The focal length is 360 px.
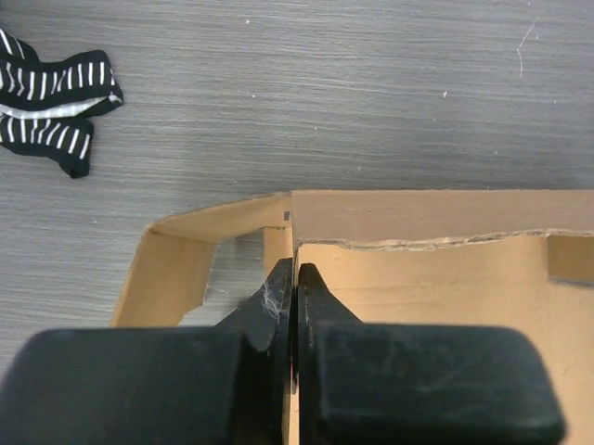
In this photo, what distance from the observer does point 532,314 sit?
325mm

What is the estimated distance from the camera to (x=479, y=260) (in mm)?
332

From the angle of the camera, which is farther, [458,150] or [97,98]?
[458,150]

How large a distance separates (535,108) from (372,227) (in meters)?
0.32

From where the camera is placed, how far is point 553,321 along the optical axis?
324 mm

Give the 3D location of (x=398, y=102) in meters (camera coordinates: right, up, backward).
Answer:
(0.097, 0.117, -0.348)

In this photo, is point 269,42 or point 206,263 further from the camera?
point 269,42

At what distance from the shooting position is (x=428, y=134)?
1.145 ft

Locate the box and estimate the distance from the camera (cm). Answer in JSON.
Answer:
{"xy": [436, 287], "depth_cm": 33.2}

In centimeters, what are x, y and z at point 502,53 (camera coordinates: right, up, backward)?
(20.2, 16.9, -35.5)

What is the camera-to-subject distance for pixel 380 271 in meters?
0.33

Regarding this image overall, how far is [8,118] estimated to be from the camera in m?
0.31

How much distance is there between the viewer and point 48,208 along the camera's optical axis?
0.33m

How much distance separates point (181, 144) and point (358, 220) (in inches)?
9.76

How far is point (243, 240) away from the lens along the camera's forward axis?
0.34 meters

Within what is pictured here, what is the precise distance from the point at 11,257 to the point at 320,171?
0.962 ft

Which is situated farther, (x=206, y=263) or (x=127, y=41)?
(x=127, y=41)

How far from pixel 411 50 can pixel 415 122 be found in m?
0.07
